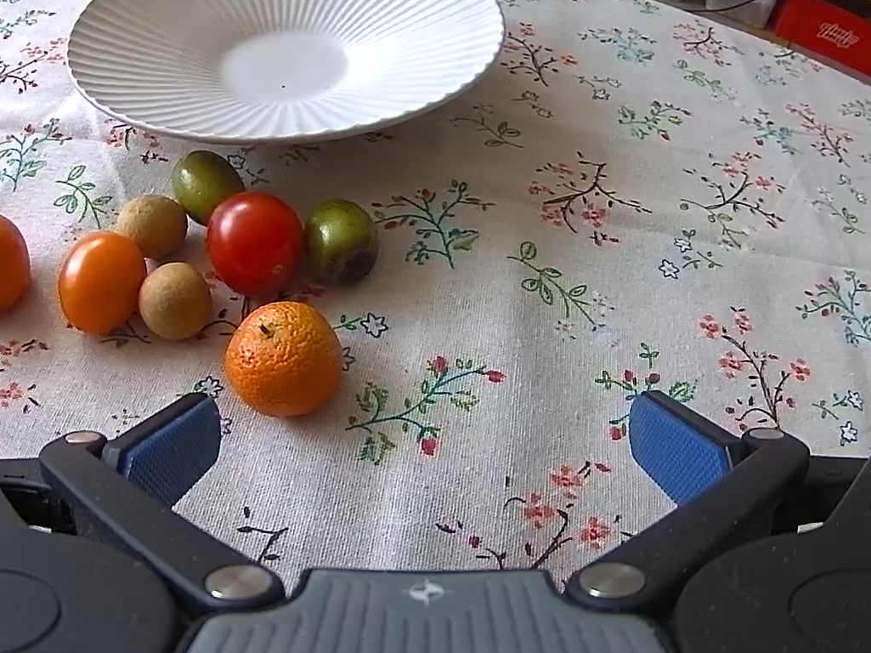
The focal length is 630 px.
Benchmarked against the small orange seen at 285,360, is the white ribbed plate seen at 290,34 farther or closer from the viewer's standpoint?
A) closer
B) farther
B
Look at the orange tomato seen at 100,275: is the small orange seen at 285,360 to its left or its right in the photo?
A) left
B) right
B
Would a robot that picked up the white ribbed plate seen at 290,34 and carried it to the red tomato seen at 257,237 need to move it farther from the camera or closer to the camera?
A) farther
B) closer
B
